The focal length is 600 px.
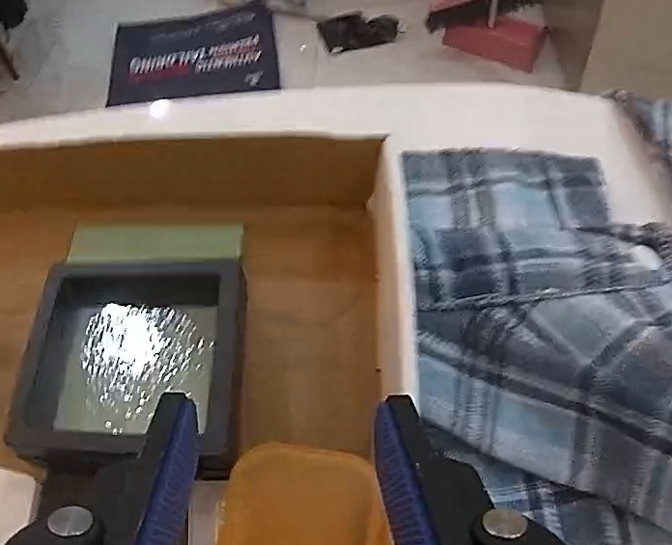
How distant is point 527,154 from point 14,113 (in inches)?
58.34

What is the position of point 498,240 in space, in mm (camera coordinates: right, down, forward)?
(60, -11, 212)

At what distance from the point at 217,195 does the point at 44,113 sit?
136.5 cm

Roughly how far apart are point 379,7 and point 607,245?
144.8 centimetres

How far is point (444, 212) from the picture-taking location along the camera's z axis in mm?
227

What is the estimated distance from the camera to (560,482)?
0.578 feet

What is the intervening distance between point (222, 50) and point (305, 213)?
1323 mm

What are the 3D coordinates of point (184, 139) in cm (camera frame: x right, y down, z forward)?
(-5.1, -4.6, 19.5)

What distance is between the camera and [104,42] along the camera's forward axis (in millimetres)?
1476

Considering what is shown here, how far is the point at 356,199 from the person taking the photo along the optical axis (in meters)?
0.218

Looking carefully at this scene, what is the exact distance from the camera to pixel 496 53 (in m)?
1.340

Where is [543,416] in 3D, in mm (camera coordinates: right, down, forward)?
(68, 46, 181)

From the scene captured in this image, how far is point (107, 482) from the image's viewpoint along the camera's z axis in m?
0.082

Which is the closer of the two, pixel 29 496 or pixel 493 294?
pixel 29 496

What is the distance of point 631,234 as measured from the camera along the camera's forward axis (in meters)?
0.213

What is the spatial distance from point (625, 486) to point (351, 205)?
13.8 cm

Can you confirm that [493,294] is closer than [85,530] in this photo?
No

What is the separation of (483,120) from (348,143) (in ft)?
0.327

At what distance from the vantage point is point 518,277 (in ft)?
0.658

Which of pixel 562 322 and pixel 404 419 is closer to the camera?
pixel 404 419

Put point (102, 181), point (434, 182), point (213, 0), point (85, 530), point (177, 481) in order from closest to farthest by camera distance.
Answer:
point (85, 530) < point (177, 481) < point (102, 181) < point (434, 182) < point (213, 0)

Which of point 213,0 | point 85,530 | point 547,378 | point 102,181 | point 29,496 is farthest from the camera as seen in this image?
point 213,0

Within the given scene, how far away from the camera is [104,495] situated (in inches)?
3.09
